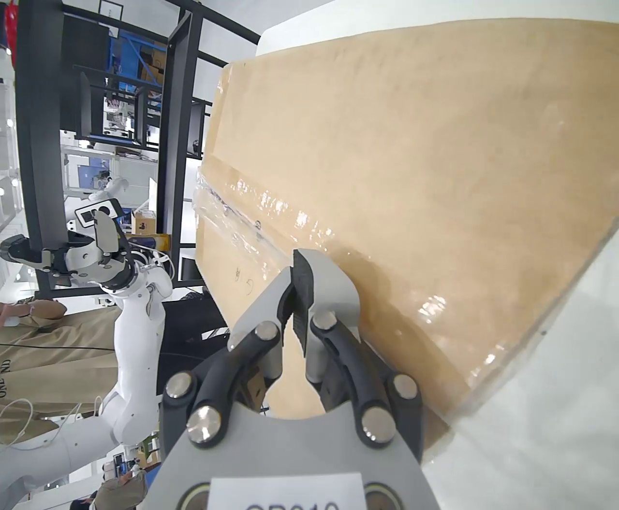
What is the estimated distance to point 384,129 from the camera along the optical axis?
0.338ft

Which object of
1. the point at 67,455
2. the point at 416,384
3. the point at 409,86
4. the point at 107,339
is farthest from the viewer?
the point at 107,339

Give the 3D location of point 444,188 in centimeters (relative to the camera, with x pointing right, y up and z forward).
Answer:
(5.4, 2.6, 8.6)

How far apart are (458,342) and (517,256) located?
3.5cm

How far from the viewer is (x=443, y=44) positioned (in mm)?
81

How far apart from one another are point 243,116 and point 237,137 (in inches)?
0.78

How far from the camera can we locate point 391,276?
102 millimetres

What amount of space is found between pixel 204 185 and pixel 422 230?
0.853ft

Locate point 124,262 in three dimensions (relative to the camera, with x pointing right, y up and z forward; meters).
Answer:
(-0.294, -0.010, 0.381)

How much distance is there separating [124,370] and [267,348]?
583mm

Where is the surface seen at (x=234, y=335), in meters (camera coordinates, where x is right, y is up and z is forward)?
(-0.025, -0.029, 0.086)

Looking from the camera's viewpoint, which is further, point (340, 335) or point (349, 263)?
point (349, 263)

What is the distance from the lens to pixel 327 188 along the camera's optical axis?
0.130 meters

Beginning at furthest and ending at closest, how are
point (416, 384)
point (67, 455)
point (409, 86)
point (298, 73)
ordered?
1. point (67, 455)
2. point (298, 73)
3. point (409, 86)
4. point (416, 384)

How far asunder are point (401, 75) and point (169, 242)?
2.766ft

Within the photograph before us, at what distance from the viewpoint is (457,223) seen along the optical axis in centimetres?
8.3

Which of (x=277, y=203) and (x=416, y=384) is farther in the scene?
(x=277, y=203)

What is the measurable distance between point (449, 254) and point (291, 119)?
128 mm

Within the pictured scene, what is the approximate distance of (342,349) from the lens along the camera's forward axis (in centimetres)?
7.5

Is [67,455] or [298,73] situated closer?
[298,73]

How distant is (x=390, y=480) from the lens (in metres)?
0.049

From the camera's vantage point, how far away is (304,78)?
0.141 meters

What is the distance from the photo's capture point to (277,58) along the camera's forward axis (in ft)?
0.530
